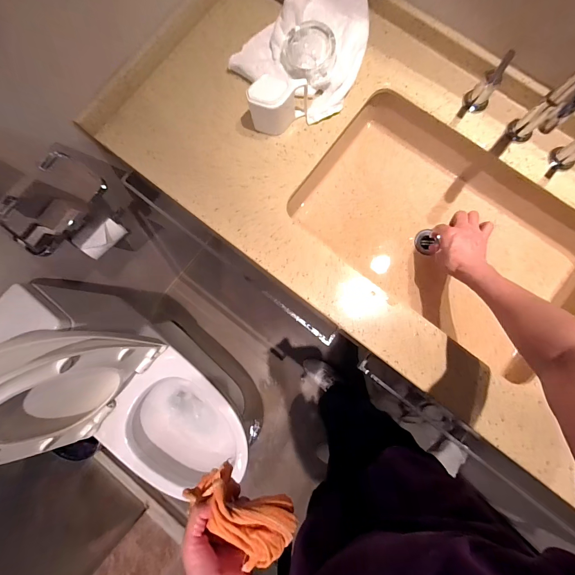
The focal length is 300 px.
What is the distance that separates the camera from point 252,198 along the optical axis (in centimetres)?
60.1

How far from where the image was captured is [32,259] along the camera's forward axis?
2.596ft

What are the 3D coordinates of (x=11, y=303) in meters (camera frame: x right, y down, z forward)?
(-0.638, 0.038, 0.705)

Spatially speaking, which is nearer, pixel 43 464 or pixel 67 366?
pixel 67 366

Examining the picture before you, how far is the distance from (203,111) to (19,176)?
37.7 centimetres

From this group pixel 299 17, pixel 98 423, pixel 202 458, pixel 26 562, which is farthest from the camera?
pixel 26 562

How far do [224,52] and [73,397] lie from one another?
3.036 ft

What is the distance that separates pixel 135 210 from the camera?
0.906m

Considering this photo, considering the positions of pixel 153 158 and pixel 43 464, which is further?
pixel 43 464

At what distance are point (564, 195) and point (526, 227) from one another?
111mm

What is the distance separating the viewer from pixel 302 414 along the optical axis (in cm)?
131.2

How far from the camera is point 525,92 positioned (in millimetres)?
590

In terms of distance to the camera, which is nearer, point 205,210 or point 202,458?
point 205,210

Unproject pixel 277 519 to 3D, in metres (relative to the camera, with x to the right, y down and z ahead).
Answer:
(-0.012, 0.292, 0.372)

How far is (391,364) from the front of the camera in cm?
54.5

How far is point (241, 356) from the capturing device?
54.62 inches

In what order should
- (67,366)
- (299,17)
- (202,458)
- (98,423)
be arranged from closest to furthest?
(299,17), (67,366), (98,423), (202,458)

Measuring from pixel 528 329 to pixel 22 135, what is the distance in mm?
896

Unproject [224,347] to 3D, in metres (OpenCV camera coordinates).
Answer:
(-0.295, 0.284, 1.409)

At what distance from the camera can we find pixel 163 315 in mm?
1468

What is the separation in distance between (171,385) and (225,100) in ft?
3.271

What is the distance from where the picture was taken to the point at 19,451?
72.2 centimetres

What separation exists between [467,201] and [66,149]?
2.930 feet
